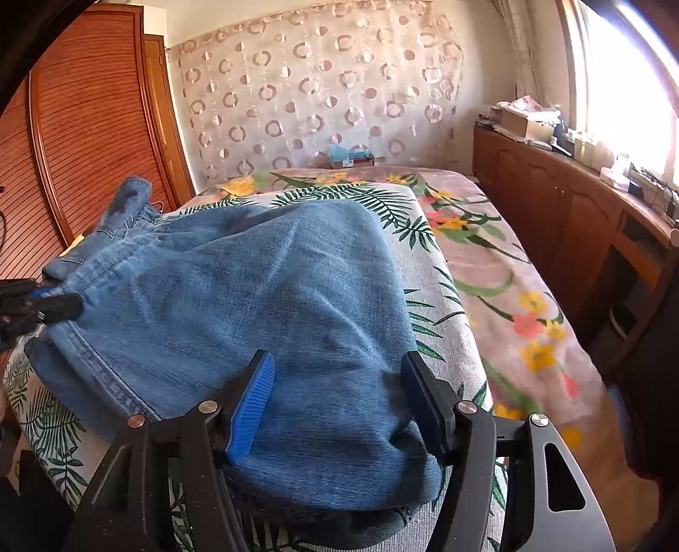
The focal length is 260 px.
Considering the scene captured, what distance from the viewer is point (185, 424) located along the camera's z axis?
0.215 ft

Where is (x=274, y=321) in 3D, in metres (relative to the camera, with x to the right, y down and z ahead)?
(-0.027, 0.012, 0.129)

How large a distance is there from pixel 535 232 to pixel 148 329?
1623 millimetres

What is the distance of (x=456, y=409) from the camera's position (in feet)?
0.238

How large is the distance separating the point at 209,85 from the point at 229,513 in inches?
98.01

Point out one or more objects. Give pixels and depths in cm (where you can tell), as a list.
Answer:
- pants [263,297]: 13.9 cm
- wooden cabinet [564,212]
- bed [500,297]: 54.1 cm

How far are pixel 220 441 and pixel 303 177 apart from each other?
1453 mm

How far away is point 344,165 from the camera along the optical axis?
5.740 feet

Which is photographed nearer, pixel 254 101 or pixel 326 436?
pixel 326 436

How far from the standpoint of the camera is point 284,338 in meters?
0.122

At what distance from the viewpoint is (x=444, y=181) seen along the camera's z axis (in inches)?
47.82

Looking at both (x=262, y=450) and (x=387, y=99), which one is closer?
(x=262, y=450)

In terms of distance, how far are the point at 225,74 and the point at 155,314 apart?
2.318 m

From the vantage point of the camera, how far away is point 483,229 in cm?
78.5

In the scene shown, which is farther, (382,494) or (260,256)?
(260,256)

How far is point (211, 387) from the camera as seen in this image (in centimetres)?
10.9

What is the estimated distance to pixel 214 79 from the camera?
1.504 metres

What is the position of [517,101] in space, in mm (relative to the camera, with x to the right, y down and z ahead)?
(1207, -1264, 1102)
